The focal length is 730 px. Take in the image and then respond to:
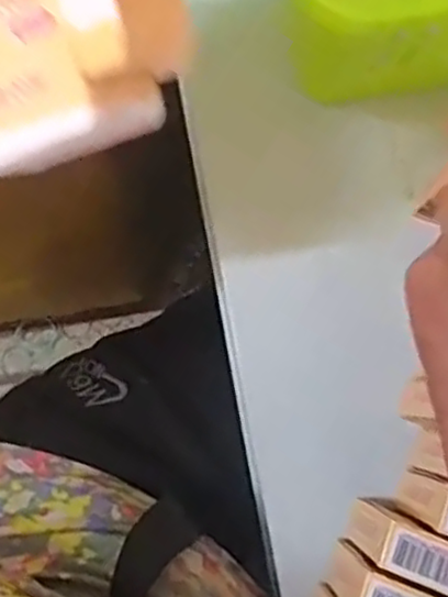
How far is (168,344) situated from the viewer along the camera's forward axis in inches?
20.05

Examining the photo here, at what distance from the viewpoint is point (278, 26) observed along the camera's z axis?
397 millimetres

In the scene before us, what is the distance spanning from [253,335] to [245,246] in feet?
0.172

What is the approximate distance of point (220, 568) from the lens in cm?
37.3

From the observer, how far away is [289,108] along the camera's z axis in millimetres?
412

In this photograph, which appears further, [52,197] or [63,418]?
[52,197]

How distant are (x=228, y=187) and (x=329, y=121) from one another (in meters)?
0.068

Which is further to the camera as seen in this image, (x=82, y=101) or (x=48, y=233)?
(x=48, y=233)

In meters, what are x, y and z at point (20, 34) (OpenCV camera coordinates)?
(-0.069, -0.089, 0.236)

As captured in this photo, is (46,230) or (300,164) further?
(46,230)

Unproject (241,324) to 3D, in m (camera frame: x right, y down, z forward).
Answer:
(0.010, 0.015, 0.432)

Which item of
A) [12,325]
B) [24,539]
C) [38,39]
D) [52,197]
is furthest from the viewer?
[12,325]

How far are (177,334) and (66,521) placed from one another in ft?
0.596

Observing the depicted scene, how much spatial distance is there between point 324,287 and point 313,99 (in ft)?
0.354

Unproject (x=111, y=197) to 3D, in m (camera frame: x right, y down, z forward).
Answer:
(-0.141, -0.126, 0.895)

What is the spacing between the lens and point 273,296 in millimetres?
430

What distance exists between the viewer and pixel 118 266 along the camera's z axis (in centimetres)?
93.2

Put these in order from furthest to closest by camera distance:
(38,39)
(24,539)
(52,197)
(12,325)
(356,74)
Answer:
1. (12,325)
2. (52,197)
3. (356,74)
4. (24,539)
5. (38,39)

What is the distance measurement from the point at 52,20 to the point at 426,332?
165mm

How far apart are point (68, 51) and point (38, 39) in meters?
0.013

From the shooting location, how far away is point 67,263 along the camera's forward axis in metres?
0.930

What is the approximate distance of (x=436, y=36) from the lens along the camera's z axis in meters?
0.390

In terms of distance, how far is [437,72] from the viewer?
15.58 inches
